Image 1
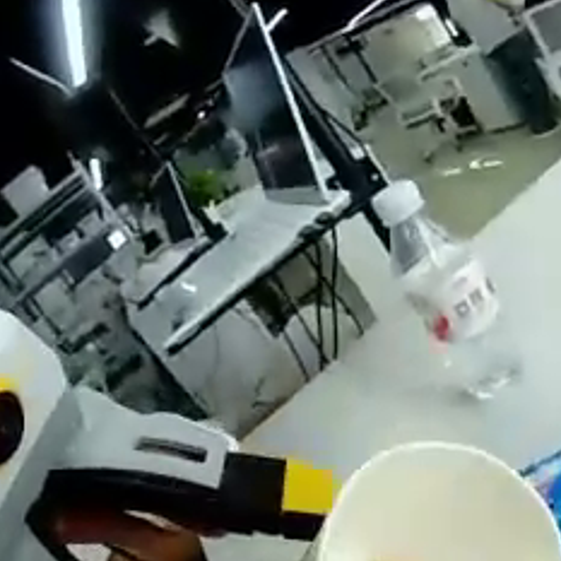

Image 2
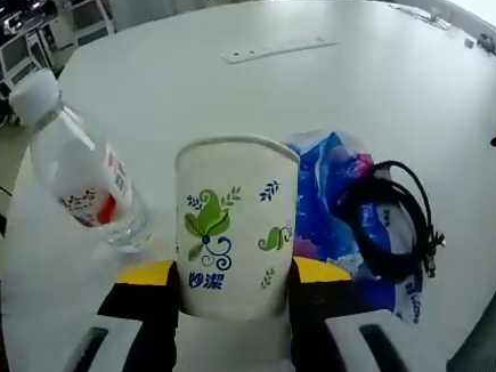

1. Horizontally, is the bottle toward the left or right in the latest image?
left
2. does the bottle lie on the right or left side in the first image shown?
right
